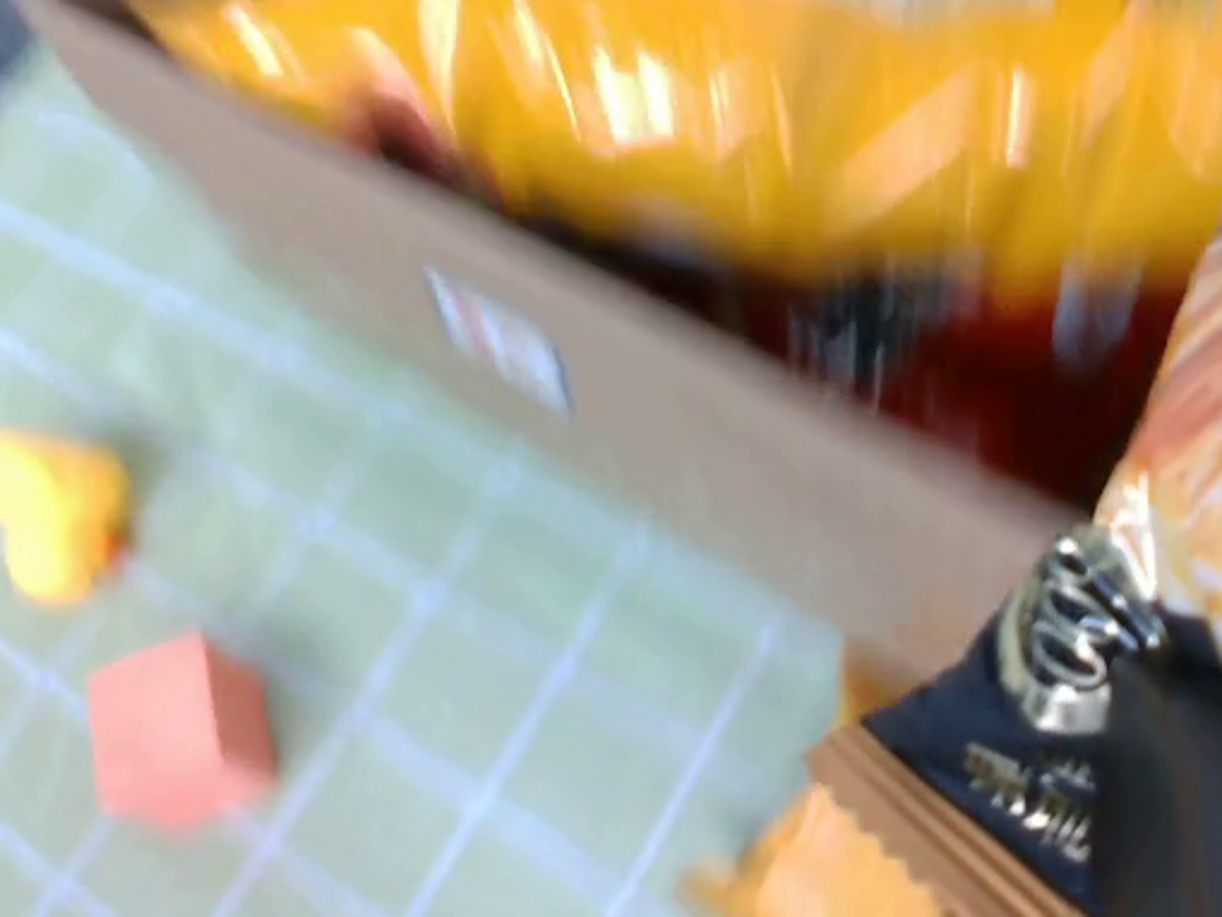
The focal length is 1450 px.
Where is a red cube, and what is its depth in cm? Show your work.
Pixel: (178, 711)
Opposite edges: (95, 748), (265, 718)
Apparent span = √((265 - 95)² + (748 - 718)²) = 173 px
Physical span ≈ 4.4 cm
Depth = focal length × physical span / apparent span = 1450 × 4.4 / 173 = 36.9 cm
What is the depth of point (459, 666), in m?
0.408
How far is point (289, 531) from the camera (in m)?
0.436
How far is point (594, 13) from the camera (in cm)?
31.5
